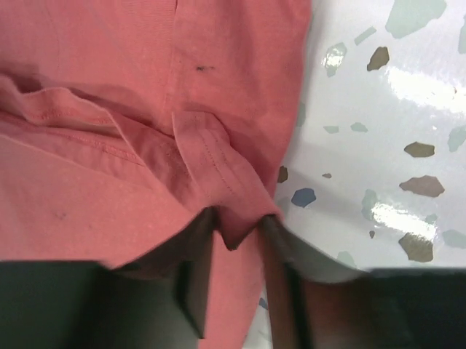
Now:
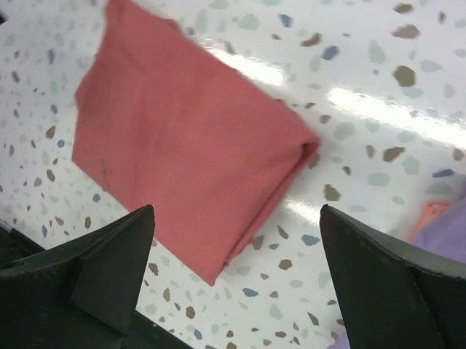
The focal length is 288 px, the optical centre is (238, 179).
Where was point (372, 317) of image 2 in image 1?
on the gripper
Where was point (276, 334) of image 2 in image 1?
out of view
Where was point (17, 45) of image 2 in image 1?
out of view
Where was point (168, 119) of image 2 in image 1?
hidden
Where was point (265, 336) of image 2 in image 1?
out of view
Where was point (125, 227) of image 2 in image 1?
on the gripper
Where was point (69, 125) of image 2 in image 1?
out of view
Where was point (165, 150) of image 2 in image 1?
hidden
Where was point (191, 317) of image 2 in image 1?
out of view
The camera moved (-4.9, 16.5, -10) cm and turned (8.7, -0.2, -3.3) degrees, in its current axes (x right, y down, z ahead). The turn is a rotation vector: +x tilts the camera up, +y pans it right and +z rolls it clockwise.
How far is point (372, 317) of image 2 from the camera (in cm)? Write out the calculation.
Match in image 1: it moves with the camera, so can't triangulate
Estimated depth: about 9.2 cm
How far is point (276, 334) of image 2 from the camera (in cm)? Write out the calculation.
Match in image 1: out of view, so can't triangulate
Estimated depth: about 34.3 cm
